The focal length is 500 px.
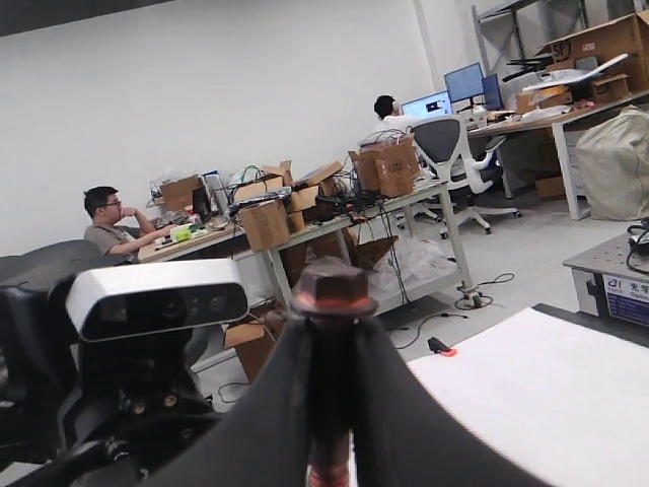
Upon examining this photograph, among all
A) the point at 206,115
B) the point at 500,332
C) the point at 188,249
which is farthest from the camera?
the point at 206,115

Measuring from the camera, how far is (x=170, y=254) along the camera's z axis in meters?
2.779

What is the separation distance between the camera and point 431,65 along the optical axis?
15.460ft

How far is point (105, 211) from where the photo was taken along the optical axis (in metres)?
3.313

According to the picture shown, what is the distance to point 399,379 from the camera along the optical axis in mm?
88

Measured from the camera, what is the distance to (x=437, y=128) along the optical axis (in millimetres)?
3522

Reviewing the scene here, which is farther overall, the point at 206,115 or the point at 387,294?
the point at 206,115

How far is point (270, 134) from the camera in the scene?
4.175 metres

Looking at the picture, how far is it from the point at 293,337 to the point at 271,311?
2.514 m

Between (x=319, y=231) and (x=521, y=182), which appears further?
(x=521, y=182)

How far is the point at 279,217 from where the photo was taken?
7.466 ft

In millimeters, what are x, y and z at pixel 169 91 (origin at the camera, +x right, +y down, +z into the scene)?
(-1234, -999, 3838)

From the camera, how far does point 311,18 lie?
13.960 ft

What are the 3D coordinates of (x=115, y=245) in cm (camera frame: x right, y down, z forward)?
(-140.2, 15.5, 325.0)

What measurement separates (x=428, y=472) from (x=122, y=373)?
18.7cm

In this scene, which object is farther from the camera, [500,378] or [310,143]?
[310,143]

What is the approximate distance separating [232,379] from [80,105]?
2.331 meters

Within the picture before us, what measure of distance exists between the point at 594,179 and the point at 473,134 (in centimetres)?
101.0

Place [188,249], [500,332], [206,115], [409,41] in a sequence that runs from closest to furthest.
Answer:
[500,332], [188,249], [206,115], [409,41]

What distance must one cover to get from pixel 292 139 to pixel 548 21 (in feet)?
9.077

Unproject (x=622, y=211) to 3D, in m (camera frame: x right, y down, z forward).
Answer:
(1.808, -0.060, 3.082)

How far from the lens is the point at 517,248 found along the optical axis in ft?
10.707

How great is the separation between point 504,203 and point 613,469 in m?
4.011
